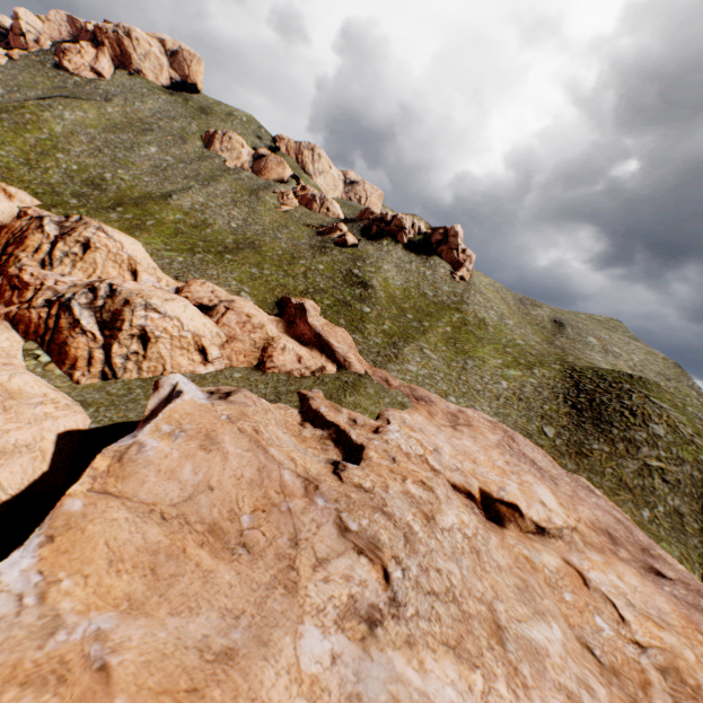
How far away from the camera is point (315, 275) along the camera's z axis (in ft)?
189

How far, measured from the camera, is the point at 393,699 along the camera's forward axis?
36.7ft

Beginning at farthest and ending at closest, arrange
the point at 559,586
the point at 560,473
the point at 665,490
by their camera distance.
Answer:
the point at 665,490
the point at 560,473
the point at 559,586

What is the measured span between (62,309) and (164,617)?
91.7ft

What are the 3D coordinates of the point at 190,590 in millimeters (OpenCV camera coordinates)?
(-5601, 8315, 12530)

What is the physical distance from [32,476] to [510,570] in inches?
1051

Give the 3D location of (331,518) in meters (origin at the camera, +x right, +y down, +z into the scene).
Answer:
(-0.93, 7.71, 16.64)

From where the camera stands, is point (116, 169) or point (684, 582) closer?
point (684, 582)

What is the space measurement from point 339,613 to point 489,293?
6688 centimetres

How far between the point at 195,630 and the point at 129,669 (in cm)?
200

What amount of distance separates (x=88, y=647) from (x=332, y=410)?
20557mm

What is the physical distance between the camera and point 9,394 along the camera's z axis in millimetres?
23211

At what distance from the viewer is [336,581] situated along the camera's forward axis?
46.5 ft

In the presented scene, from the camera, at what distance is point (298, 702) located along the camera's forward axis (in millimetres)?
10255

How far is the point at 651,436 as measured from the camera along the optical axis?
117ft

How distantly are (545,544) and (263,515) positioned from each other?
693 inches

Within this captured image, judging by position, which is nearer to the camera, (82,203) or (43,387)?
(43,387)

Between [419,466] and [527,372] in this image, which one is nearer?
[419,466]

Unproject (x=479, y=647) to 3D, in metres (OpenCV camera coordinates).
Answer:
(4.97, 11.49, 13.98)

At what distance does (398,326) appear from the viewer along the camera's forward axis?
49.1m

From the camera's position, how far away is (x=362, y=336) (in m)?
44.8

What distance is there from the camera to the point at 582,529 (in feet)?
80.6

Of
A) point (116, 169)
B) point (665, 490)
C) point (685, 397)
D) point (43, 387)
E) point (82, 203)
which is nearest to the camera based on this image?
point (43, 387)
